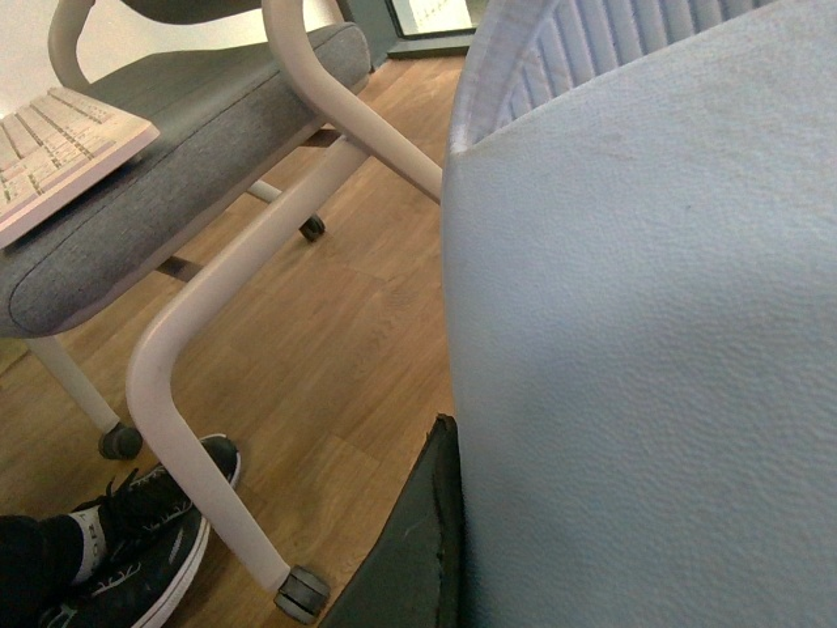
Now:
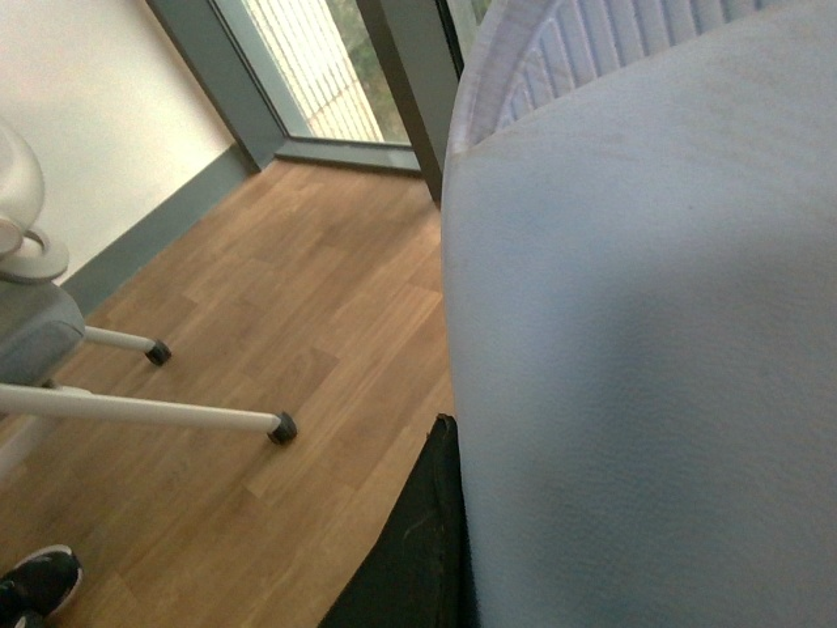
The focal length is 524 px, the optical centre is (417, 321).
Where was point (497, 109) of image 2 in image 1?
moved
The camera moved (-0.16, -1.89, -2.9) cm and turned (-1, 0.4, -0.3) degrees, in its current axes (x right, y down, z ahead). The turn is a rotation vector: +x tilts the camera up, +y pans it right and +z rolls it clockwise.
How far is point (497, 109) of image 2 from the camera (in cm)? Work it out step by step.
In image 1: it moved, so can't triangulate
Estimated depth ~ 9.0 cm
